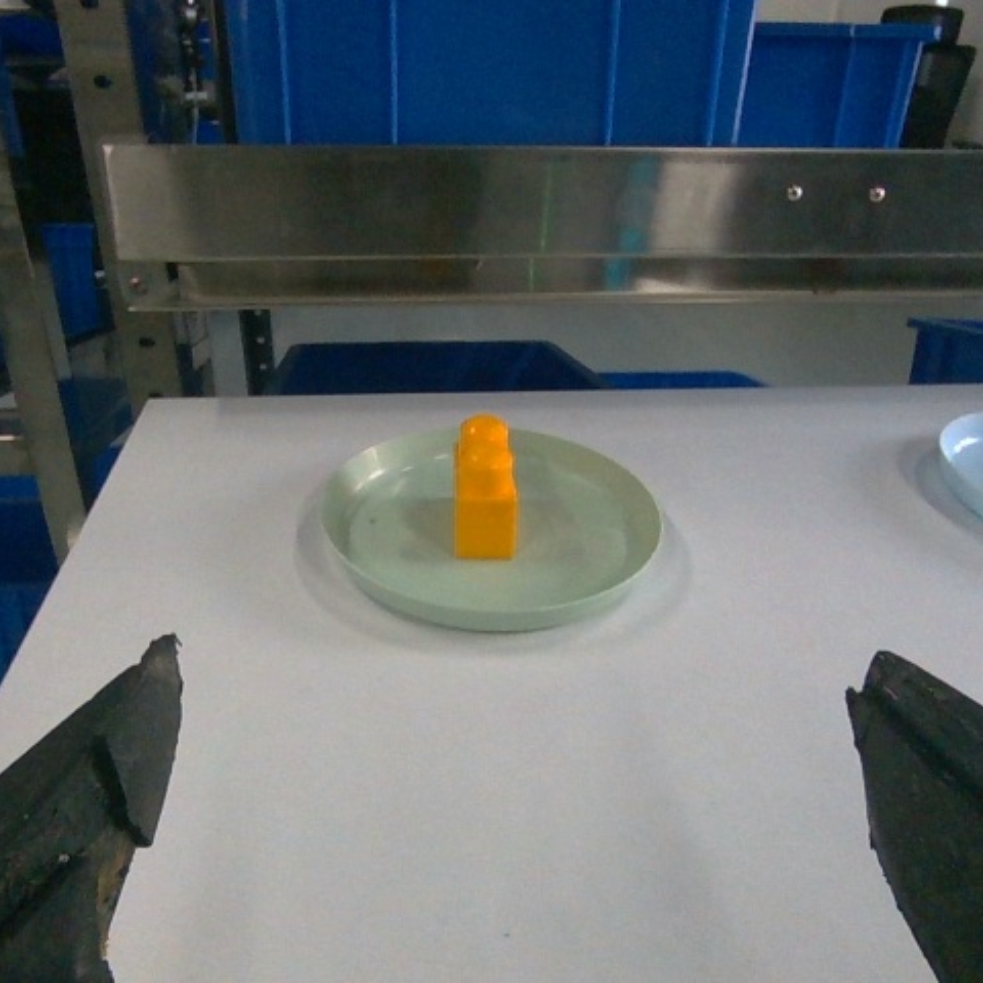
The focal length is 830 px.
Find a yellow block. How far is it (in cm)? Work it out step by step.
Position in the image: (482, 490)
Edges: (485, 414), (485, 560)
Size in pixels = 560 - 414 = 146 px
True size ≈ 7.4 cm
Distance = focal length · true size / size in pixels = 830 · 7.4 / 146 = 42.1 cm
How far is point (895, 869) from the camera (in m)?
0.094
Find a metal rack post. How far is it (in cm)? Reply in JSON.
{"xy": [1, 287], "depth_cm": 63.4}
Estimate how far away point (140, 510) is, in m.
0.471
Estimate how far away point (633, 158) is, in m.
0.525
